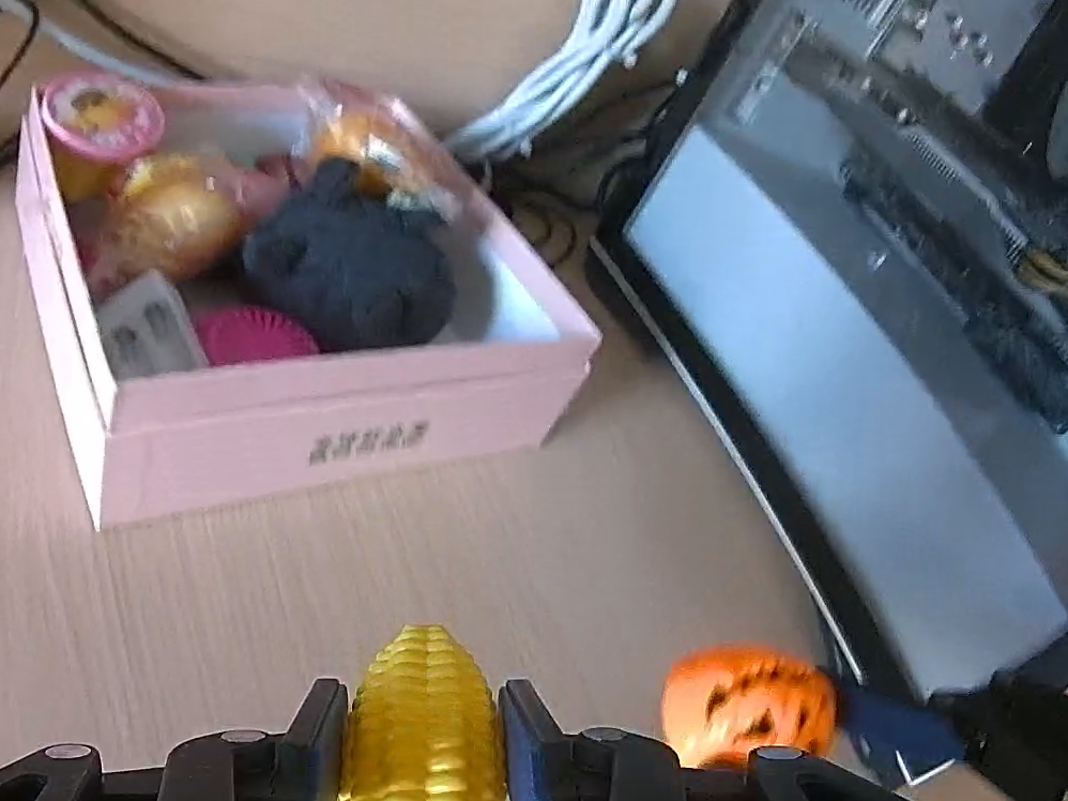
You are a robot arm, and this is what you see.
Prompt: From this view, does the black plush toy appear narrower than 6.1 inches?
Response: yes

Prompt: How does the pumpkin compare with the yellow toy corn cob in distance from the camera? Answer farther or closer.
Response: farther

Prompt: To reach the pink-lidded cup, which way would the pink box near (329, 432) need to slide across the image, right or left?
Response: left

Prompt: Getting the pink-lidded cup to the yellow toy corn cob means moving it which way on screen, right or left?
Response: right

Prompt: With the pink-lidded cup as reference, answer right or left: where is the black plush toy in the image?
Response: right

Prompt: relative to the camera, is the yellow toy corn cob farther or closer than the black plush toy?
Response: closer

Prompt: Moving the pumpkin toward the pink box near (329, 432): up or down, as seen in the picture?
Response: up

